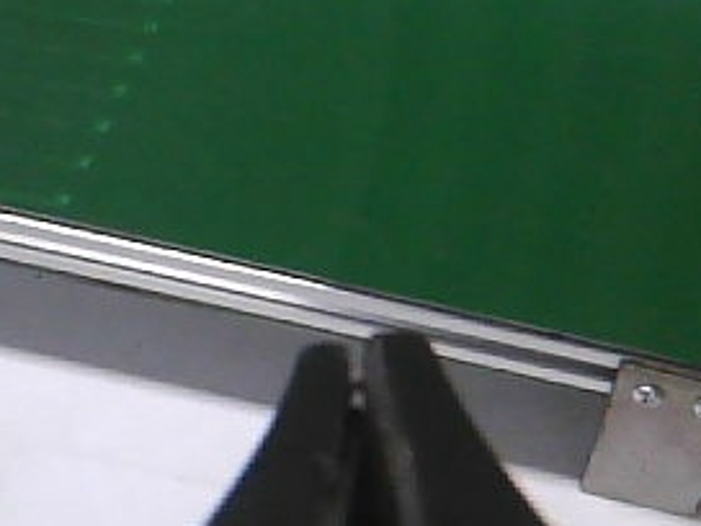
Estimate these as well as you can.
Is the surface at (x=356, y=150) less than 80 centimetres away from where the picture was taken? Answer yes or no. Yes
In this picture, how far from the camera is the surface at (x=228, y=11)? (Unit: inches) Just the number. 15.8
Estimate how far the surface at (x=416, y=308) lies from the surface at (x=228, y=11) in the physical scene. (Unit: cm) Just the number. 12.5
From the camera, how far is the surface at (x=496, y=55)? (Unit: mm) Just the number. 395
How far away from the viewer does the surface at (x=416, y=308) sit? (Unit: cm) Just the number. 34.1
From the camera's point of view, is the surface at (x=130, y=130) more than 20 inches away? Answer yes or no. No
